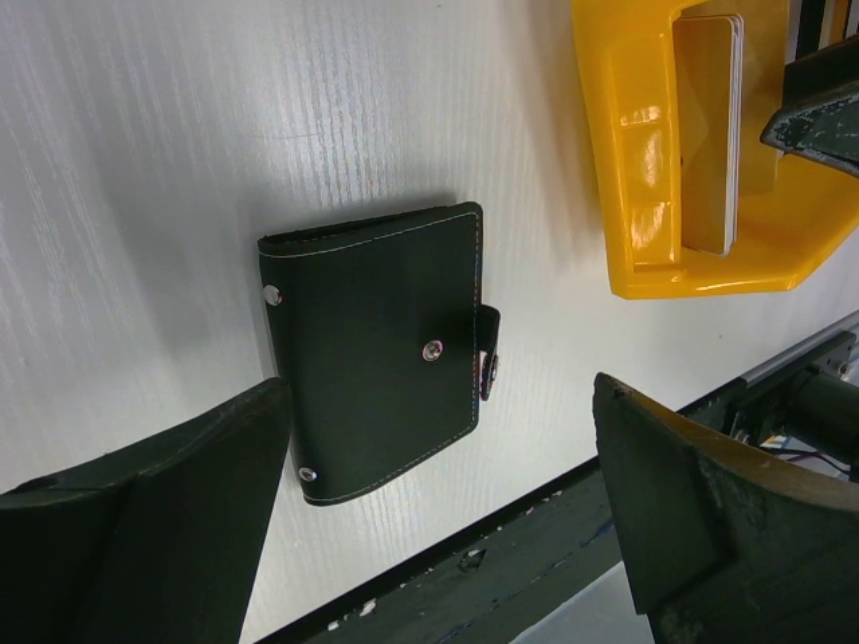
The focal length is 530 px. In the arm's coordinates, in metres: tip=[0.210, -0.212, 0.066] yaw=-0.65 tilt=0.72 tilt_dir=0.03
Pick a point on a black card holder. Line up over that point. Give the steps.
Black card holder: at (380, 322)
Spot straight below the gripper: (374, 337)
Offset right in the image ≈ 0.003 m
Offset up in the image ≈ 0.005 m
Image right, in the arm's axes = (cos(yaw), sin(yaw)) = (cos(-0.65), sin(-0.65)) = (0.796, -0.605)
Image up, in the arm's axes = (-sin(yaw), cos(yaw)) = (0.605, 0.796)
Move = offset right × image right + offset up × image up = 0.003 × (0.796, -0.605) + 0.005 × (0.605, 0.796) = (0.005, 0.002) m
Goal = tip + move = (0.210, -0.212) + (0.005, 0.002) = (0.215, -0.210) m
Length of the move = √(0.005² + 0.002²) = 0.005 m
Lined up to begin with (within 0.02 m)? 0.005 < 0.02, so yes
